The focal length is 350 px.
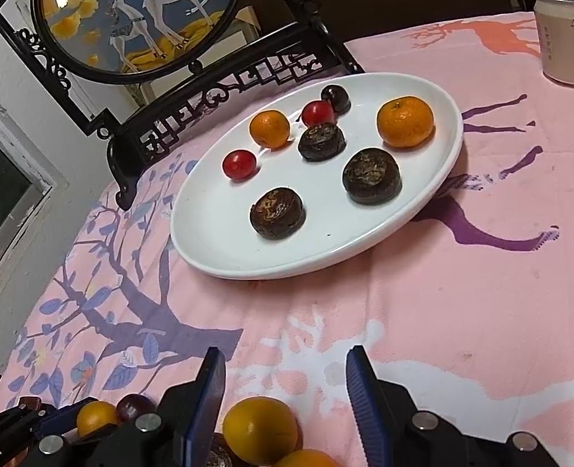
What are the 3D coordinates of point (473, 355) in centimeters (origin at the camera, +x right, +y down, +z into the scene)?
(9.1, 5.7, 14.3)

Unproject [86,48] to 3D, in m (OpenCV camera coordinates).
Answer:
(-0.277, -0.267, 0.375)

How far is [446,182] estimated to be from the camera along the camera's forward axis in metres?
0.223

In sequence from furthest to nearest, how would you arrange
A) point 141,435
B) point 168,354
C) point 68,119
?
point 68,119 > point 168,354 > point 141,435

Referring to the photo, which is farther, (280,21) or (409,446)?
(280,21)

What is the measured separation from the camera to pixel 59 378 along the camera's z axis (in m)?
0.288

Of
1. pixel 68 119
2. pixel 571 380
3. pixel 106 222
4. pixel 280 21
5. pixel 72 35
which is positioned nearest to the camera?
pixel 571 380

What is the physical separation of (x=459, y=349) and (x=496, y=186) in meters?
0.117

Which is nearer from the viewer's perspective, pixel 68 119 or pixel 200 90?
pixel 200 90

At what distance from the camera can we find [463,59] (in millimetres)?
333

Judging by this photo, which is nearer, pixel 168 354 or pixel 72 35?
pixel 168 354

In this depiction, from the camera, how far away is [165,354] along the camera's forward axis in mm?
238

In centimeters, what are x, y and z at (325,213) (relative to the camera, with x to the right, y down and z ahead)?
(2.8, -1.5, 24.9)

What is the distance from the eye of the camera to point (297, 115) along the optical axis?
14.26 inches

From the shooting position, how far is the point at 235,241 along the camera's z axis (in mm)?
274

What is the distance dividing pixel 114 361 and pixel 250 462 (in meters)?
0.171

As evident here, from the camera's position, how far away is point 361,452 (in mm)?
136

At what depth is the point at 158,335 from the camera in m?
0.254

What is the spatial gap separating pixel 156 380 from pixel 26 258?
1189 mm

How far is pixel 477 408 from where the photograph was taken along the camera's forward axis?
125 mm

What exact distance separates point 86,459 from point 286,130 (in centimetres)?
32.1

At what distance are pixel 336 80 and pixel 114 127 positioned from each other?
34.1cm

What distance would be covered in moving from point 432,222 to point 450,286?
0.165 feet
